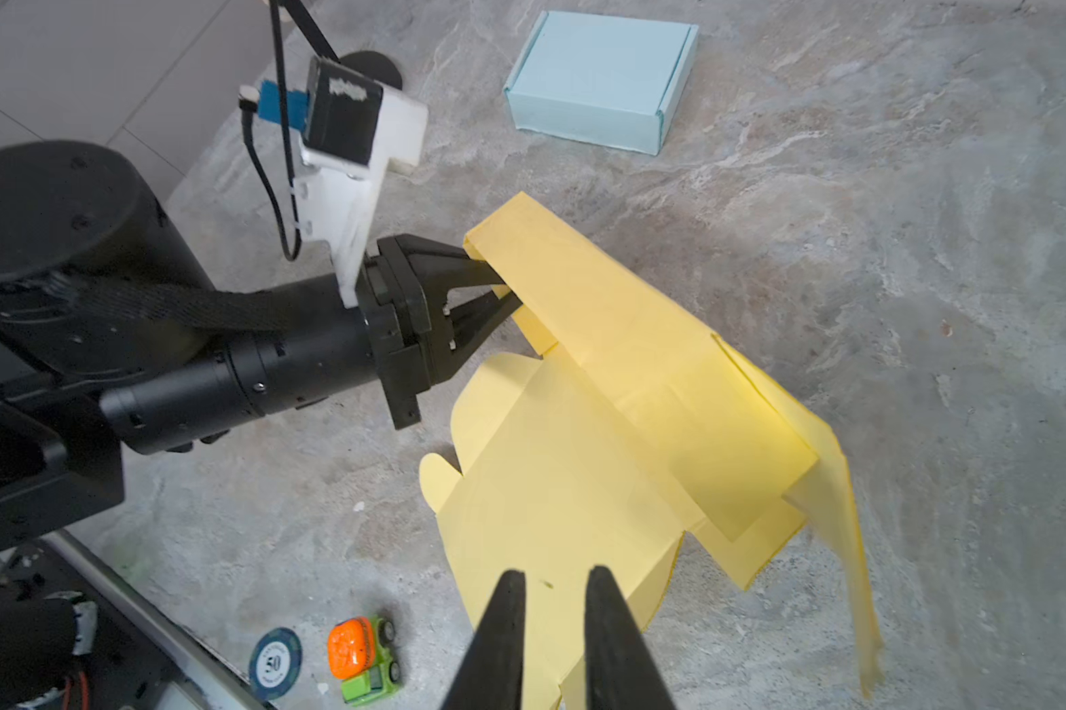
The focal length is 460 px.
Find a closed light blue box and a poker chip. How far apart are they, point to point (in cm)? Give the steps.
Closed light blue box: pixel (599, 83), depth ≈ 41.3 cm
Poker chip: pixel (276, 664), depth ≈ 32.6 cm
Gap across the image ≈ 49.4 cm
Depth gap = 41.3 - 32.6 = 8.7 cm
Total distance = √(gap across the image² + depth gap²) = √(49.4² + 8.7²) = 50.2 cm
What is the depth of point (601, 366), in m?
0.16
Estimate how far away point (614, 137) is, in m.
0.43
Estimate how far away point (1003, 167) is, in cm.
35.3
